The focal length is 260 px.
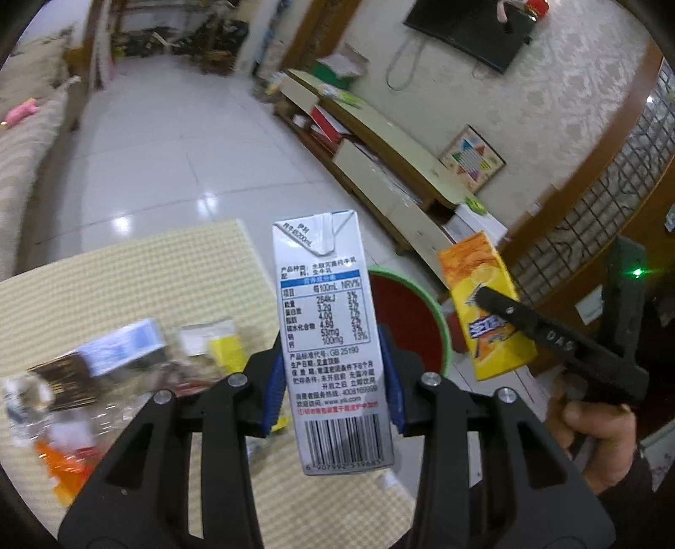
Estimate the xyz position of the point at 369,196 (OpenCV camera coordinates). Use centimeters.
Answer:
(17.3, -36.0, 131.9)

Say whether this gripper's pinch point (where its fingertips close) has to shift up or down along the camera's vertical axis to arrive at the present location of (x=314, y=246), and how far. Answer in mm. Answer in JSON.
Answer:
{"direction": "up", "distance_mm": 42}

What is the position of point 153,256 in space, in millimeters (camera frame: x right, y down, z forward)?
(-252, -11, 295)

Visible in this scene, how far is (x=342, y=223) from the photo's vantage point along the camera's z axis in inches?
4.36

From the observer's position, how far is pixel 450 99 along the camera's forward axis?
1168 millimetres

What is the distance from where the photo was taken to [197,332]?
247 mm

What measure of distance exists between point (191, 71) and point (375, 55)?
205.5 centimetres

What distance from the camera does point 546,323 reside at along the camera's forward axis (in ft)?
0.39

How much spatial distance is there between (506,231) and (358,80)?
1427 millimetres

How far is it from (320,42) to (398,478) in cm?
268.4

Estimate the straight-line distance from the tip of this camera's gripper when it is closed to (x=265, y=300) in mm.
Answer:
227

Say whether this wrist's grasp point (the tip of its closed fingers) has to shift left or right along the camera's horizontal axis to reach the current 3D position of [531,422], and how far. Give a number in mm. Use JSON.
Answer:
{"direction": "right", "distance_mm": 57}

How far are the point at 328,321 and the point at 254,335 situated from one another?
0.764ft

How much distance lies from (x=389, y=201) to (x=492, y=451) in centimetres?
126.3

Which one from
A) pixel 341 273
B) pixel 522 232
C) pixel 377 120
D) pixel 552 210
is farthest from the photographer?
pixel 377 120

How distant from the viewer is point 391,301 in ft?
1.50

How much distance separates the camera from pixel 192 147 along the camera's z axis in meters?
1.15

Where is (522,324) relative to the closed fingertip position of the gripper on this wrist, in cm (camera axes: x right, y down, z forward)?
(13.1, 0.7, 1.5)

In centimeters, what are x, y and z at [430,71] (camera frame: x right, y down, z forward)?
(56.6, -116.2, 116.6)

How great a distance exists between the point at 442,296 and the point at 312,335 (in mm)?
1195

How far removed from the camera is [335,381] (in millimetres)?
92

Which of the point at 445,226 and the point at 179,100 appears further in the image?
the point at 179,100

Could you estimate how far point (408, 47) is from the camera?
118.4cm

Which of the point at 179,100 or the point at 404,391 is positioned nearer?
the point at 404,391

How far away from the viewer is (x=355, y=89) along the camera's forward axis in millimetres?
1594

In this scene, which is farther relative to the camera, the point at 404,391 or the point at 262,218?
the point at 262,218

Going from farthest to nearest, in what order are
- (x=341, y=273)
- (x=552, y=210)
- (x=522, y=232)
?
(x=522, y=232) → (x=552, y=210) → (x=341, y=273)
